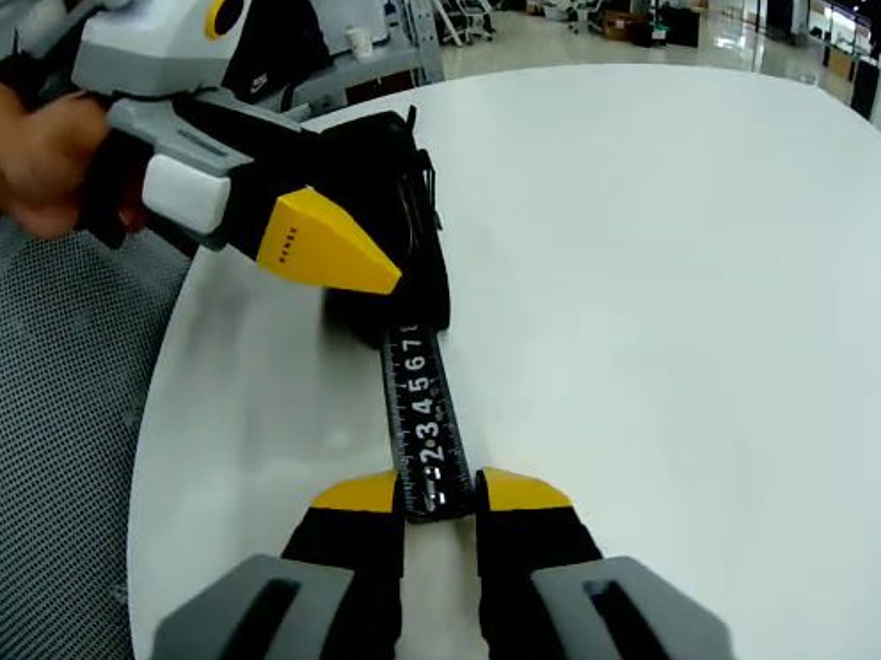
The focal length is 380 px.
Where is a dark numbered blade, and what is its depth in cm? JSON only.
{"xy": [436, 478], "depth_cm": 11.3}
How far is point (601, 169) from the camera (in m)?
0.244
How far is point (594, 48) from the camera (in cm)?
297.7
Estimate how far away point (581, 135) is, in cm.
28.2
